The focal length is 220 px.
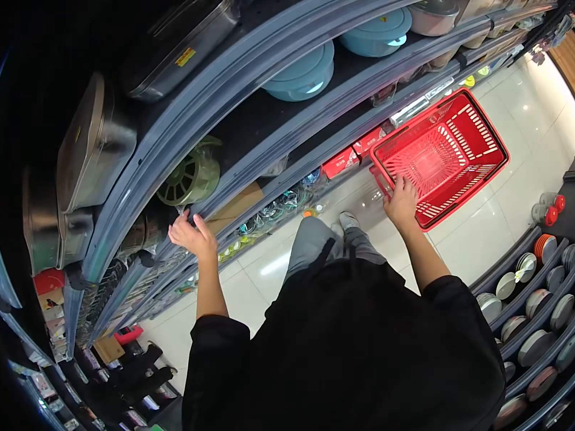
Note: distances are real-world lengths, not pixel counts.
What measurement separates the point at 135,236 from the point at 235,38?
42.9 cm

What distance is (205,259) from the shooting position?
479 mm

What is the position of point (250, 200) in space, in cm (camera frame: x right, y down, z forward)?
(-12.3, -4.8, 73.3)

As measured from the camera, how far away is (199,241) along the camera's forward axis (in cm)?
48.2

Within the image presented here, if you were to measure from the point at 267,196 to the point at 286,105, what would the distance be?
39.5 centimetres

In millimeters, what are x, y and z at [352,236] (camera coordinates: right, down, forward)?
(349, 116, 1169)

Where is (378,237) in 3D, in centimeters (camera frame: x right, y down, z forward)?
(50.1, 12.5, 115.6)

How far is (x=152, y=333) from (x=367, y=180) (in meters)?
2.554

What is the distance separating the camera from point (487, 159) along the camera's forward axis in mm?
575

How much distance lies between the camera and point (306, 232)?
0.752 metres

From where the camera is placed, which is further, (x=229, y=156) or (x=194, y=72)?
(x=229, y=156)

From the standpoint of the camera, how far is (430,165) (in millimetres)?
775

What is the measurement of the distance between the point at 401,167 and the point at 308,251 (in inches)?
20.72

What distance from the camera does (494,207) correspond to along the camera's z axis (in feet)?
3.588

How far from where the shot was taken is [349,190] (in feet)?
4.224

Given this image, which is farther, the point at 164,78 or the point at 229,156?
the point at 229,156

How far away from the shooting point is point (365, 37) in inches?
11.00

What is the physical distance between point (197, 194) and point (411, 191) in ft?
1.723

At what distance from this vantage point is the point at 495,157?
524 mm

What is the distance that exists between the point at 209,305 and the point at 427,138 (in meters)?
0.981
